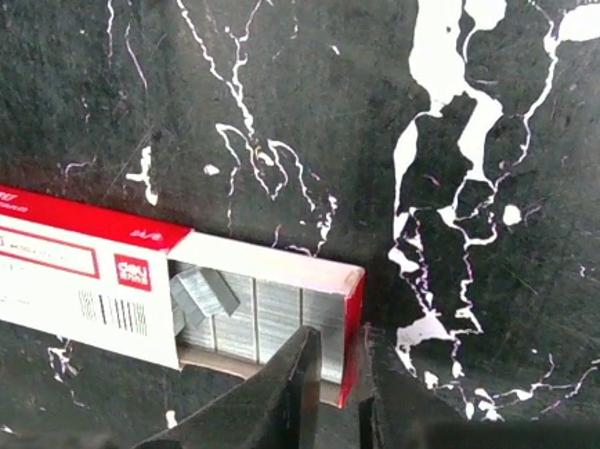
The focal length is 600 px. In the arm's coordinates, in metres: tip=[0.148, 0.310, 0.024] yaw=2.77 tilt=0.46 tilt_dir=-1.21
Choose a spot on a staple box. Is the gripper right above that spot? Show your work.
Staple box: pixel (76, 293)
Spot straight below the gripper: (334, 339)
Error right in the picture ~ -0.071 m
Error up in the picture ~ 0.003 m
Picture right, in the arm's axes = (cos(yaw), sin(yaw)) = (cos(2.77), sin(2.77)) = (-0.932, 0.363)
Picture up, in the arm's axes = (-sin(yaw), cos(yaw)) = (-0.363, -0.932)
Move = error right * picture right + error up * picture up = -0.071 * (-0.932, 0.363) + 0.003 * (-0.363, -0.932) = (0.065, -0.029) m
New position = tip + move = (0.148, 0.310) + (0.065, -0.029) = (0.213, 0.281) m
Length of the move = sqrt(0.065**2 + (-0.029)**2) = 0.071 m
Lined up (within 0.02 m)? 0.071 >= 0.02, so no
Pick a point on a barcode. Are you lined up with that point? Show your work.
Barcode: pixel (118, 318)
Spot straight below the gripper: (334, 339)
Error right in the picture ~ -0.060 m
Error up in the picture ~ -0.003 m
Picture right, in the arm's axes = (cos(yaw), sin(yaw)) = (cos(2.77), sin(2.77)) = (-0.932, 0.363)
Picture up, in the arm's axes = (-sin(yaw), cos(yaw)) = (-0.363, -0.932)
Move = error right * picture right + error up * picture up = -0.060 * (-0.932, 0.363) + (-0.003) * (-0.363, -0.932) = (0.057, -0.019) m
New position = tip + move = (0.148, 0.310) + (0.057, -0.019) = (0.205, 0.291) m
Length of the move = sqrt(0.057**2 + (-0.019)**2) = 0.060 m
Lined up (within 0.02 m)? 0.060 >= 0.02, so no
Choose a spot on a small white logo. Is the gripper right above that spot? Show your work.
Small white logo: pixel (133, 271)
Spot straight below the gripper: (334, 339)
Error right in the picture ~ -0.051 m
Error up in the picture ~ 0.013 m
Picture right, in the arm's axes = (cos(yaw), sin(yaw)) = (cos(2.77), sin(2.77)) = (-0.932, 0.363)
Picture up, in the arm's axes = (-sin(yaw), cos(yaw)) = (-0.363, -0.932)
Move = error right * picture right + error up * picture up = -0.051 * (-0.932, 0.363) + 0.013 * (-0.363, -0.932) = (0.043, -0.031) m
New position = tip + move = (0.148, 0.310) + (0.043, -0.031) = (0.191, 0.279) m
Length of the move = sqrt(0.043**2 + (-0.031)**2) = 0.053 m
Lined up (within 0.02 m)? 0.053 >= 0.02, so no
